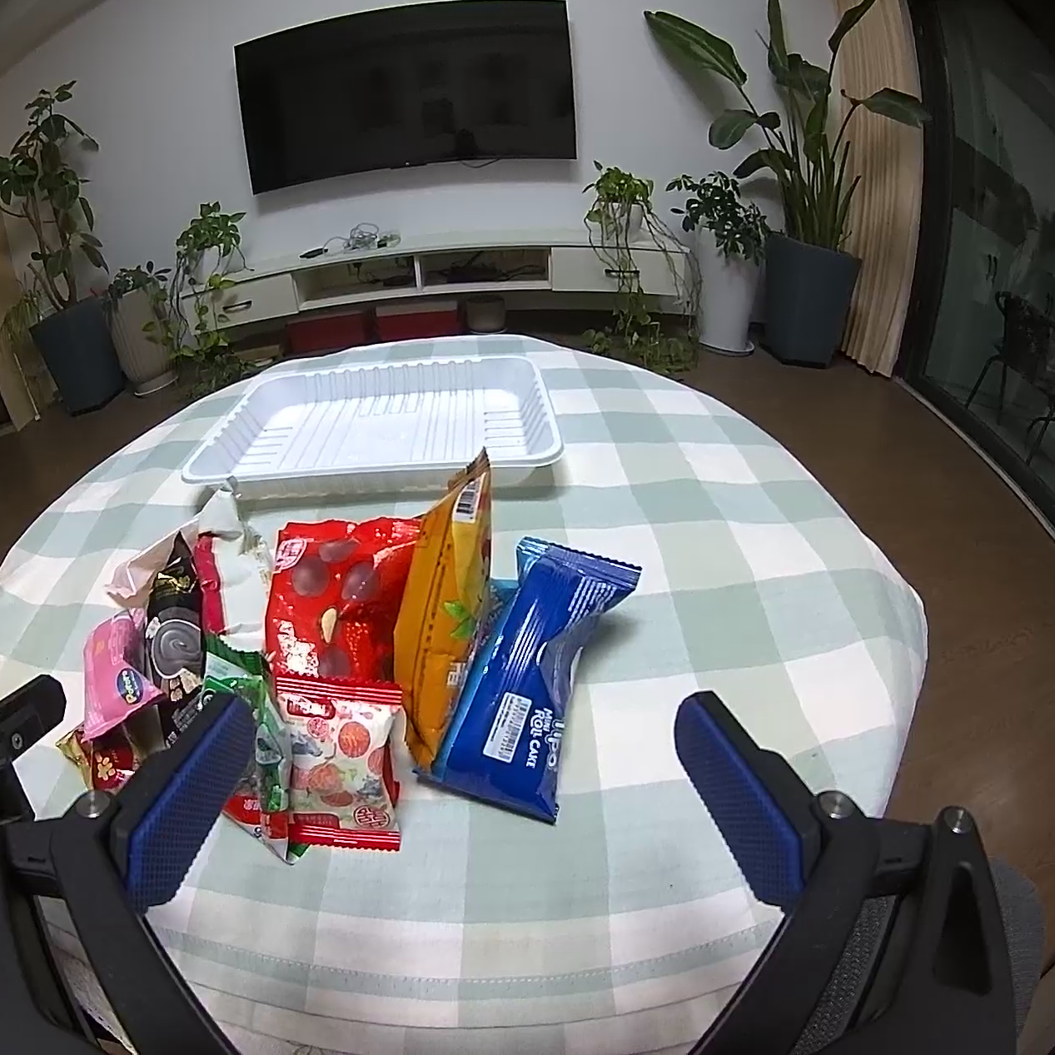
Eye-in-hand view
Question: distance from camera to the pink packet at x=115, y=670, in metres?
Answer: 0.185 metres

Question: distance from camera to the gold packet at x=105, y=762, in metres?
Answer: 0.169 metres

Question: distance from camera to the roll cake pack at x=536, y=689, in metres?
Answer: 0.177 metres

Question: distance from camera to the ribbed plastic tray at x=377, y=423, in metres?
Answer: 0.413 metres

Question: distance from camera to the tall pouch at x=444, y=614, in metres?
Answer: 0.173 metres

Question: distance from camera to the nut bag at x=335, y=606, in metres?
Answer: 0.185 metres

